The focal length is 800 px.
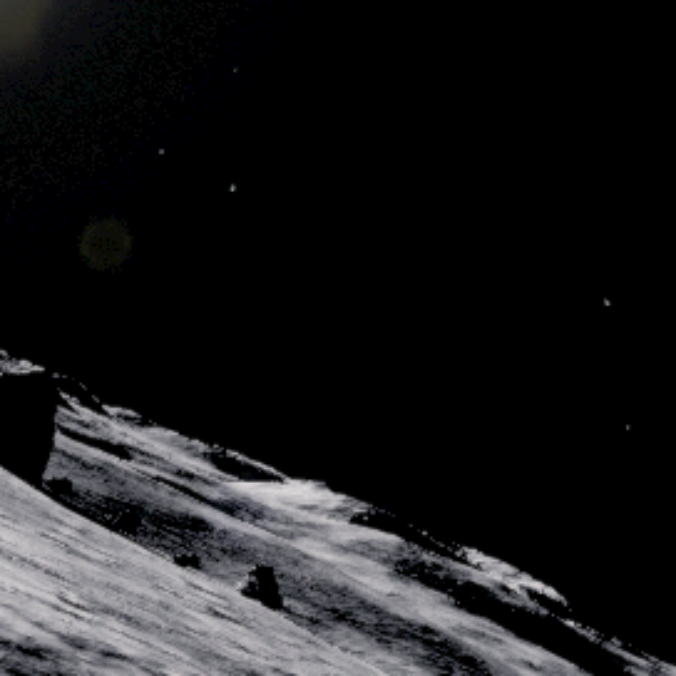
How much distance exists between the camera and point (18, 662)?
1202 cm

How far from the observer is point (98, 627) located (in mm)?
16442

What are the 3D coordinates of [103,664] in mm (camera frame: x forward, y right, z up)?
(14225, -4457, -6220)

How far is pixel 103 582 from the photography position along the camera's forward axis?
20.9m

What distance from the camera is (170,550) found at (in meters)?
71.1

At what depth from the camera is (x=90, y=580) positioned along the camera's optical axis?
67.1 ft

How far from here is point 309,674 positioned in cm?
2284

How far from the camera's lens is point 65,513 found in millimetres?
29401

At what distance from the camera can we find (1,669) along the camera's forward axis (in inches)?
446

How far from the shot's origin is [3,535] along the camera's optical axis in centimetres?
2031
